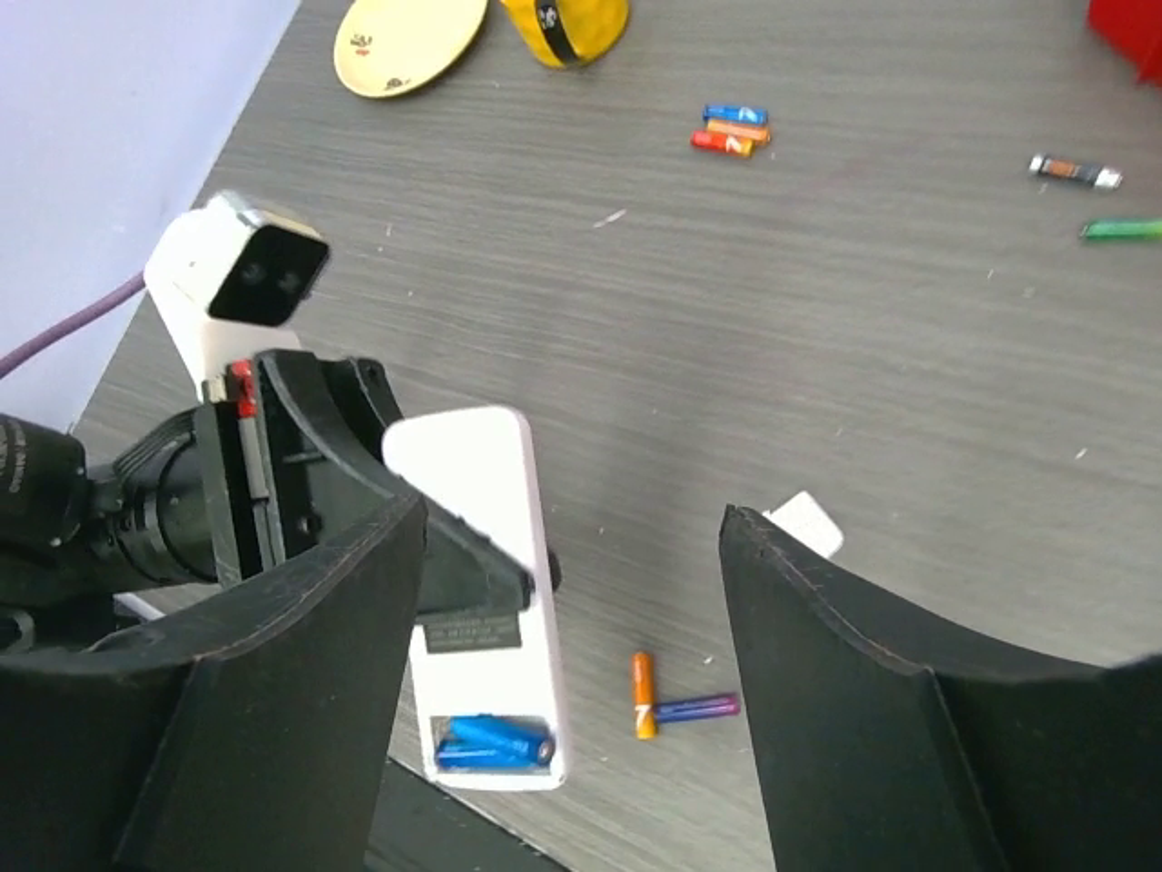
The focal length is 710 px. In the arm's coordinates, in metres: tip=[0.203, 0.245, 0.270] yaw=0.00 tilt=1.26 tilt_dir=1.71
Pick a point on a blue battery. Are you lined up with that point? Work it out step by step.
Blue battery: at (494, 742)
Spot straight below the gripper: (771, 628)
Offset right in the picture ≈ -0.070 m
Offset up in the picture ≈ -0.049 m
Picture right, in the arm's axes = (cos(yaw), sin(yaw)) = (cos(0.00), sin(0.00)) = (1.000, 0.000)
Picture up, in the arm's axes = (-sin(yaw), cos(yaw)) = (0.000, 1.000)
Move = offset right × picture right + offset up × picture up = -0.070 × (1.000, 0.000) + (-0.049) × (0.000, 1.000) = (-0.070, -0.049) m
New position = tip + move = (0.203, 0.245) + (-0.070, -0.049) = (0.133, 0.196) m
Length of the move = √((-0.070)² + (-0.049)²) = 0.085 m
Lined up (within 0.02 m)? 0.085 ≥ 0.02, so no
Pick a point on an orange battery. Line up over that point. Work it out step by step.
Orange battery: at (641, 693)
Spot straight below the gripper: (771, 628)
Offset right in the picture ≈ -0.068 m
Offset up in the picture ≈ -0.032 m
Picture right, in the arm's axes = (cos(yaw), sin(yaw)) = (cos(0.00), sin(0.00)) = (1.000, 0.000)
Picture up, in the arm's axes = (-sin(yaw), cos(yaw)) = (0.000, 1.000)
Move = offset right × picture right + offset up × picture up = -0.068 × (1.000, 0.000) + (-0.032) × (0.000, 1.000) = (-0.068, -0.032) m
New position = tip + move = (0.203, 0.245) + (-0.068, -0.032) = (0.135, 0.213) m
Length of the move = √((-0.068)² + (-0.032)²) = 0.075 m
Lined up to begin with (within 0.02 m)? 0.075 ≥ 0.02, so no
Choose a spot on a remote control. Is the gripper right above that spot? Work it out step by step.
Remote control: at (469, 685)
Spot straight below the gripper: (771, 628)
Offset right in the picture ≈ -0.079 m
Offset up in the picture ≈ -0.031 m
Picture right, in the arm's axes = (cos(yaw), sin(yaw)) = (cos(0.00), sin(0.00)) = (1.000, 0.000)
Picture up, in the arm's axes = (-sin(yaw), cos(yaw)) = (0.000, 1.000)
Move = offset right × picture right + offset up × picture up = -0.079 × (1.000, 0.000) + (-0.031) × (0.000, 1.000) = (-0.079, -0.031) m
New position = tip + move = (0.203, 0.245) + (-0.079, -0.031) = (0.124, 0.214) m
Length of the move = √((-0.079)² + (-0.031)²) = 0.085 m
Lined up (within 0.02 m)? 0.085 ≥ 0.02, so no
